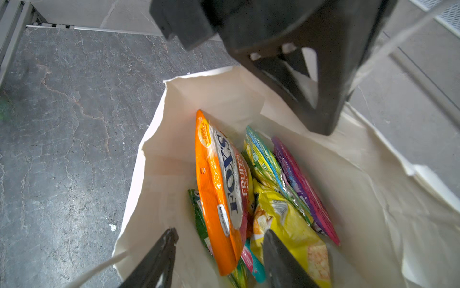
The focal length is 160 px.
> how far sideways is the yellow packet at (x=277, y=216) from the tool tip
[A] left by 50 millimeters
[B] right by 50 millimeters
[B]
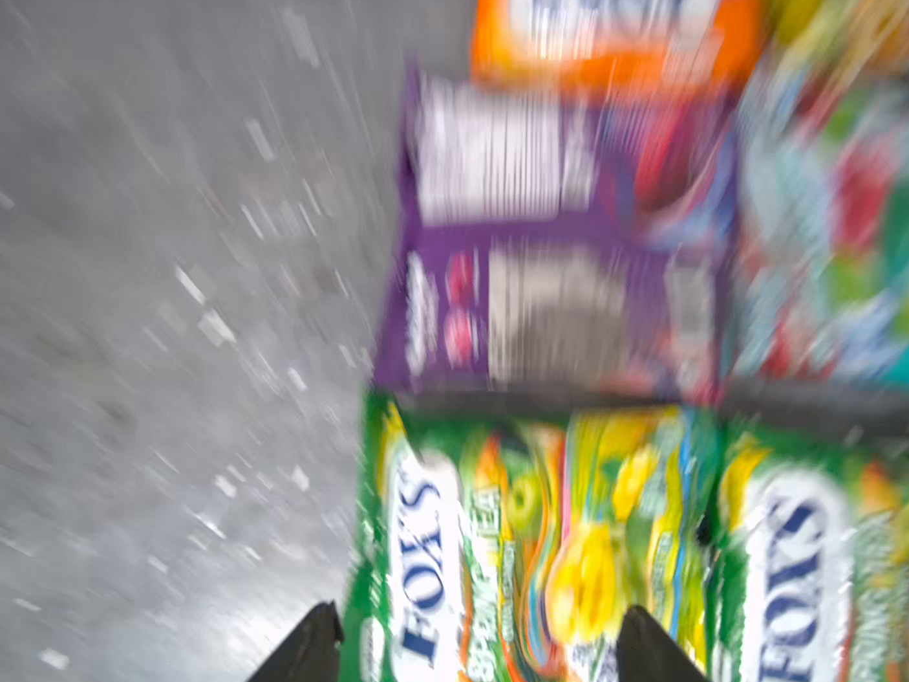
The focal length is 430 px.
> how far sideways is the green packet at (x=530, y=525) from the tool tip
Right by 17 millimeters.
